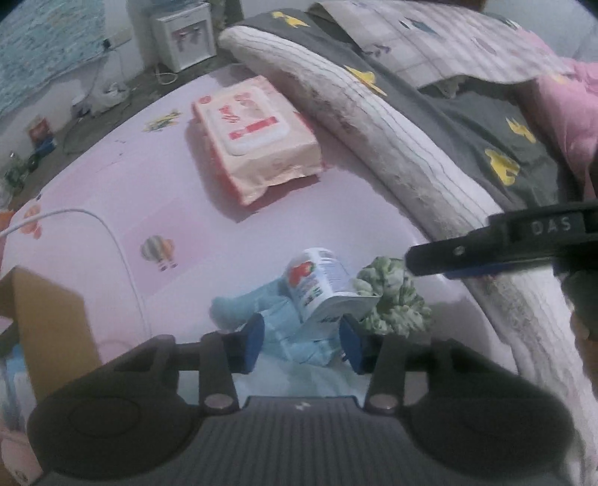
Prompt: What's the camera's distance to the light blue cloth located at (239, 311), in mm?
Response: 252 mm.

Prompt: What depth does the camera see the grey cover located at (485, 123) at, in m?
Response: 0.328 m.

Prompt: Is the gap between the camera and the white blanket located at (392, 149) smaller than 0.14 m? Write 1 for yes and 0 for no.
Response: 0

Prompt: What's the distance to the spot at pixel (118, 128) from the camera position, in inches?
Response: 14.4 in.

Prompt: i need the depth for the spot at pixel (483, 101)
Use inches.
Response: 13.9 in.

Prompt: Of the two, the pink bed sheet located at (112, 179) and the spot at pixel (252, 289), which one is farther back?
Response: The pink bed sheet located at (112, 179).

